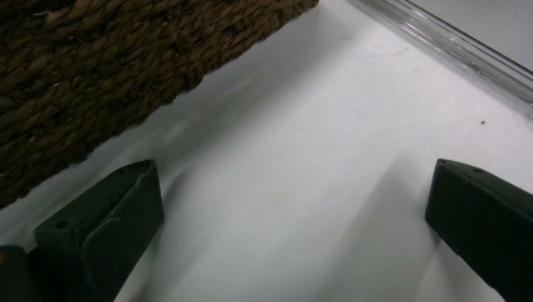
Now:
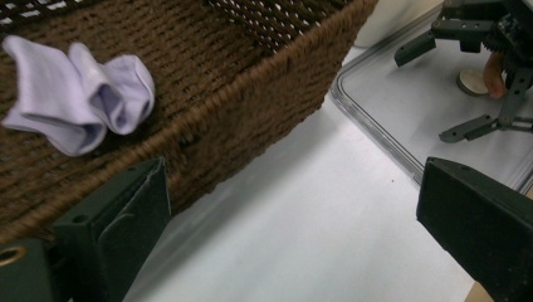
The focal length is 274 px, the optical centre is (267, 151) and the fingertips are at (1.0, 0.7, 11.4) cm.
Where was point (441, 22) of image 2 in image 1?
out of view
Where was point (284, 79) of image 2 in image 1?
out of view
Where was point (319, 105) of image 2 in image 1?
[317, 1]
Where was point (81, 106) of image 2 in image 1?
out of view
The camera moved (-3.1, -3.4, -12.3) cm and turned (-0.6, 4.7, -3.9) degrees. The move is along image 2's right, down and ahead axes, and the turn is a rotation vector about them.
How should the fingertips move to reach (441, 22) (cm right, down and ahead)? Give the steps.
In image 1: out of view, so can't triangulate
Depth ≈ 26.4 cm
Right of the camera ≈ 17.1 cm
Down from the camera ≈ -12.6 cm
From the fingertips = (right, down, depth) − fingertips = (17.1, -12.6, 26.4) − (1.0, 0.7, 11.4) = (16.1, -13.3, 15.0) cm
Between the fingers? no
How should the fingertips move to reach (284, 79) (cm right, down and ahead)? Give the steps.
In image 1: out of view, so can't triangulate
Depth ≈ 15.1 cm
Right of the camera = (x − centre x) × depth / focal length = (284 − 267) × 15.1 / 274 = 0.9 cm
Down from the camera = (y − centre y) × depth / focal length = (79 − 151) × 15.1 / 274 = -4.0 cm
From the fingertips = (right, down, depth) − fingertips = (0.9, -4.0, 15.1) − (1.0, 0.7, 11.4) = (-0.1, -4.7, 3.7) cm
Between the fingers? no
